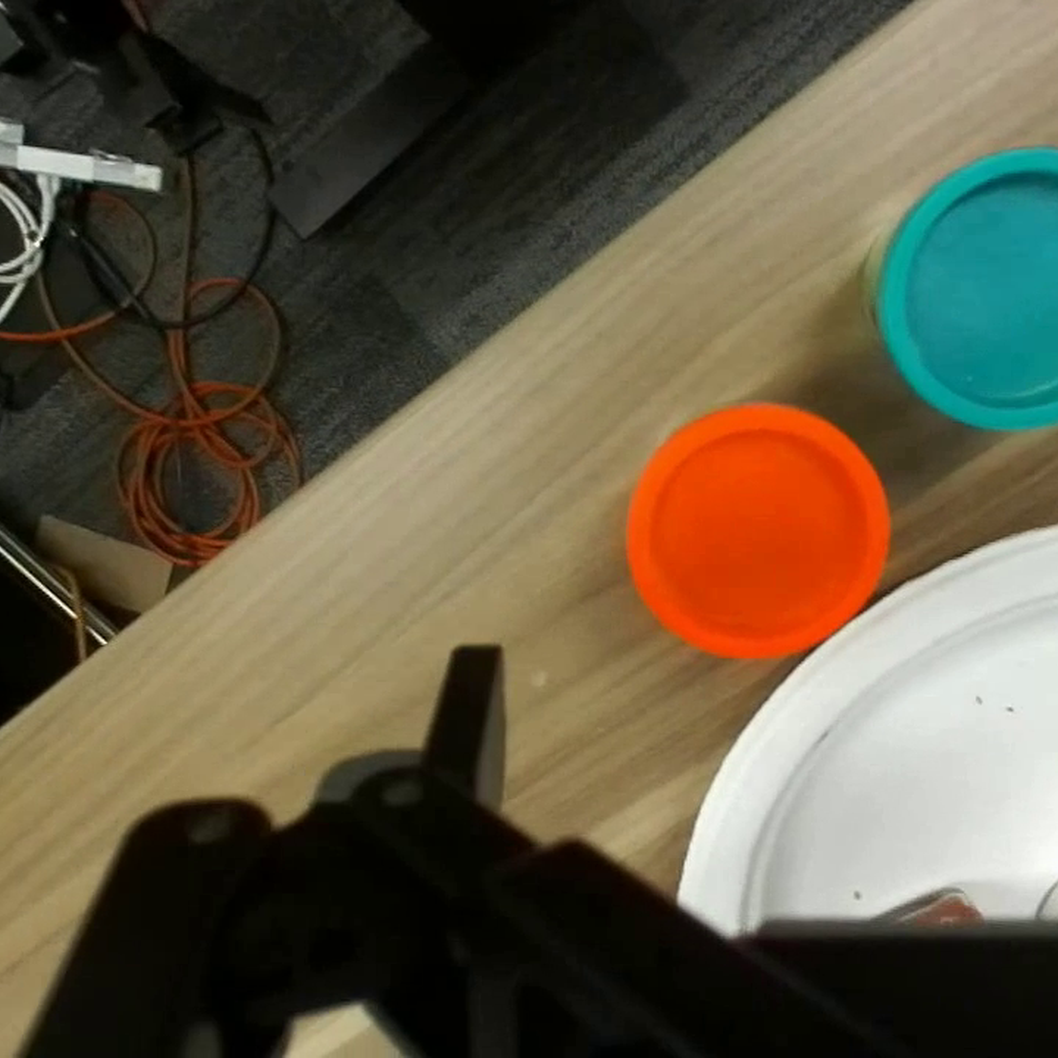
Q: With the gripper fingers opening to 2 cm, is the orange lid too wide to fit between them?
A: yep
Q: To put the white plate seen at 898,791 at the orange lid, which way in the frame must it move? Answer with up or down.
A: up
